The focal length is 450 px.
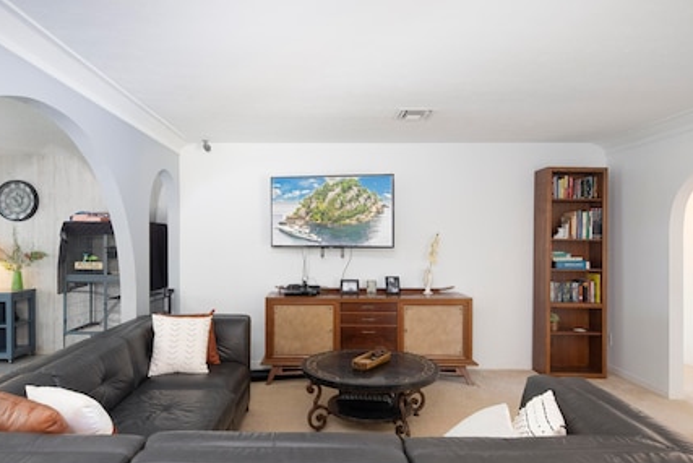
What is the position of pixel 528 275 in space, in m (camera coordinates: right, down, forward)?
(1.90, 0.47, 4.88)

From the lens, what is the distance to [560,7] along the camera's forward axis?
6.71ft

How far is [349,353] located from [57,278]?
3284 millimetres

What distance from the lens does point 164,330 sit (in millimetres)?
3037

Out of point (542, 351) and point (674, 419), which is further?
point (542, 351)

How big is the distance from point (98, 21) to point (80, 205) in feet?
11.7

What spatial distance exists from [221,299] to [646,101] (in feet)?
13.4

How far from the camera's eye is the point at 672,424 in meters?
3.56

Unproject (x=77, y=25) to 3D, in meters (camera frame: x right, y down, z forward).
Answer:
(-1.27, -0.97, 2.06)

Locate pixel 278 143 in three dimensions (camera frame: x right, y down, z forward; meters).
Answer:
(-0.73, -0.92, 4.73)

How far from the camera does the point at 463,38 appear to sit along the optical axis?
2338 mm

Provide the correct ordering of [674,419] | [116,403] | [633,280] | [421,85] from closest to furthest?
[116,403], [421,85], [674,419], [633,280]

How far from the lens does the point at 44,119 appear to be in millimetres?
3814

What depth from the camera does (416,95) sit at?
3241 mm

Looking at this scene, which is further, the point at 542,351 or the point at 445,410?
the point at 542,351

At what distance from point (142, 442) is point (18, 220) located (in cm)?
477

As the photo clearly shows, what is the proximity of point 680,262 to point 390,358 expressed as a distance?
275 cm

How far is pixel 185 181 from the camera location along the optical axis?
4.69m

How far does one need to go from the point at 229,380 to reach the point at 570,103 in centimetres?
315

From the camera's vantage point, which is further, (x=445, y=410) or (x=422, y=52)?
(x=445, y=410)

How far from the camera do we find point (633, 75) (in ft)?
9.60

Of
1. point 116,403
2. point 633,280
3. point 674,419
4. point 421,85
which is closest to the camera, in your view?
point 116,403

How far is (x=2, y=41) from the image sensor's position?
6.60 ft
